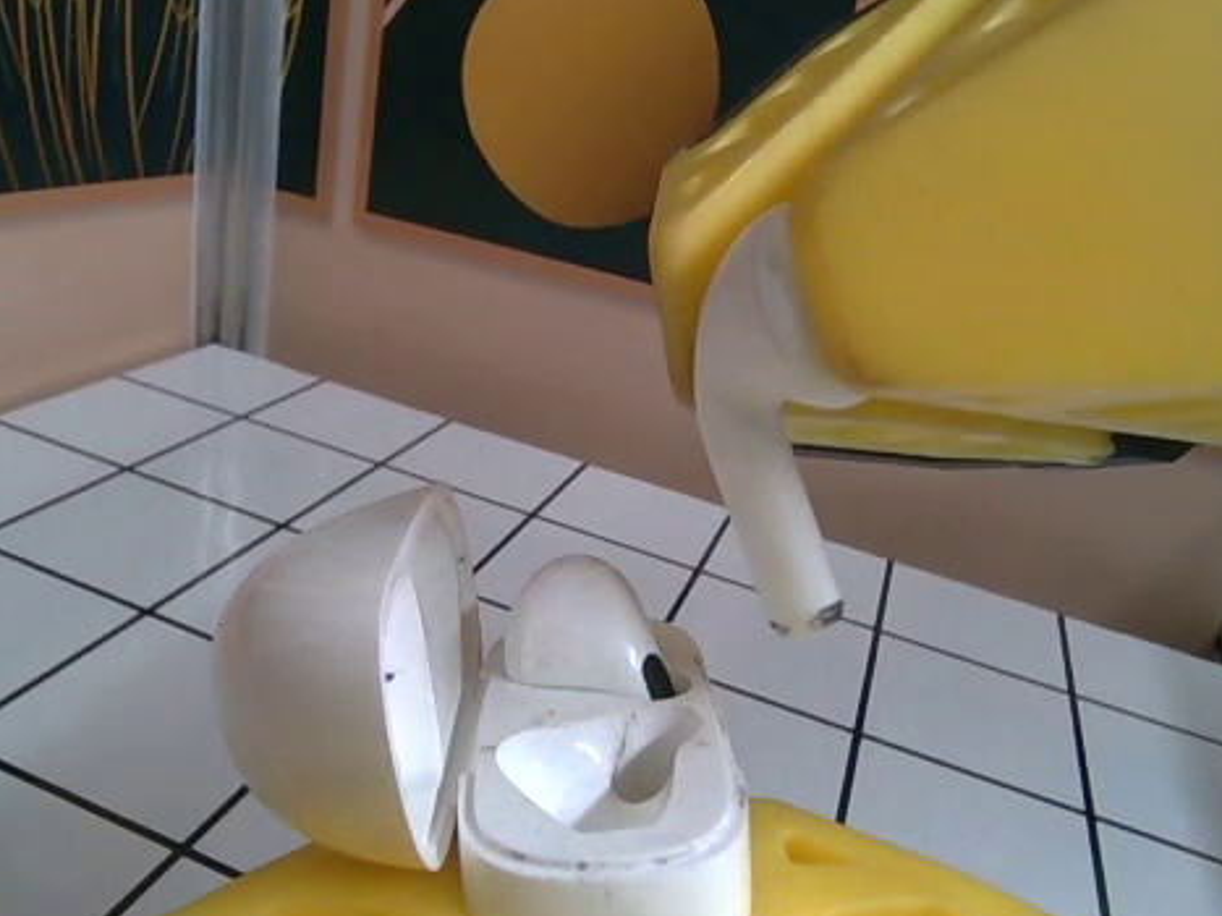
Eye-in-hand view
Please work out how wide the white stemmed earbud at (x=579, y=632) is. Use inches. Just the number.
0.5

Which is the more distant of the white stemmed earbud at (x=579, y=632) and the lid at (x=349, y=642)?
white stemmed earbud

